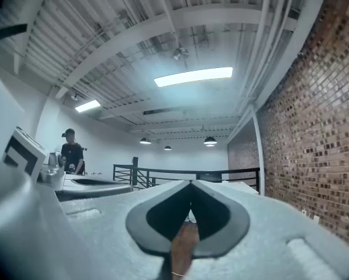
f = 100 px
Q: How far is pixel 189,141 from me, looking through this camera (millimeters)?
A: 7419 mm.
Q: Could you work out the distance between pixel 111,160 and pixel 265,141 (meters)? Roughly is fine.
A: 5.90 m.
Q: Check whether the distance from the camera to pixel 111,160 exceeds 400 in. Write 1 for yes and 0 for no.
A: 0
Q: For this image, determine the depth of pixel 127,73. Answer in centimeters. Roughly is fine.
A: 198 cm.
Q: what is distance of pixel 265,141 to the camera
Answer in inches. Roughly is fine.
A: 70 in.
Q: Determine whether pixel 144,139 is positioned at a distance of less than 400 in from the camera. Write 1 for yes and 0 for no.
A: 1
